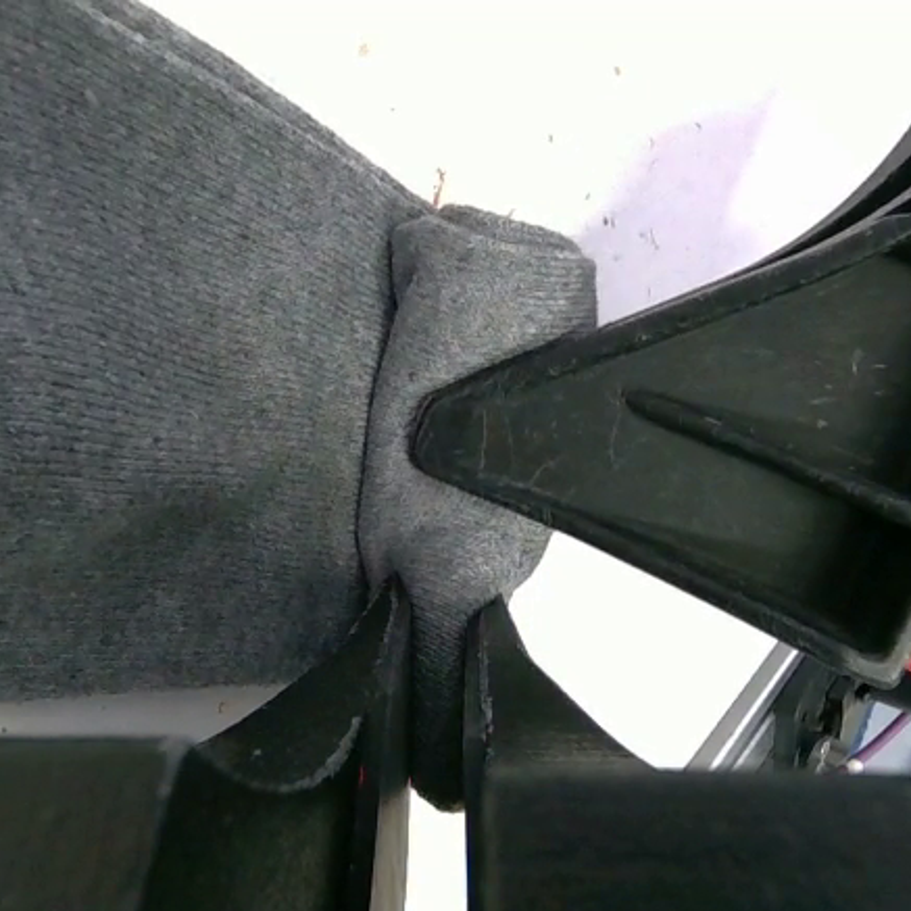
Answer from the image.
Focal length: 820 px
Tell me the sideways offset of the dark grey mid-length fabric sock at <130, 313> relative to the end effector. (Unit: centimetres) Left by 4.0 cm
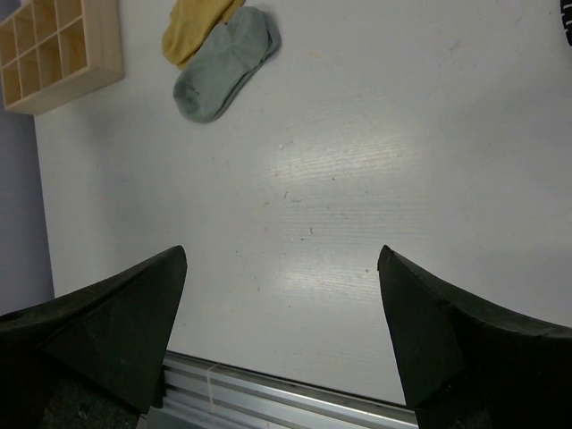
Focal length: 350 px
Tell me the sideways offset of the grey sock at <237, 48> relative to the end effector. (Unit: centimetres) Left by 6.3 cm
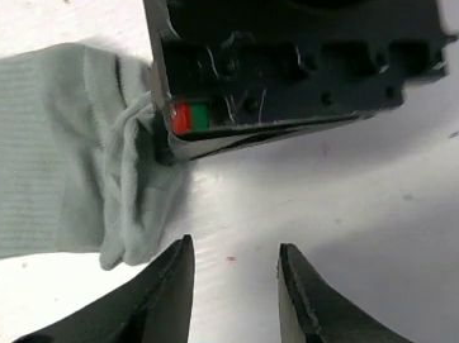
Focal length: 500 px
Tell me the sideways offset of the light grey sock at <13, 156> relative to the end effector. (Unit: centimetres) Left by 9.5 cm
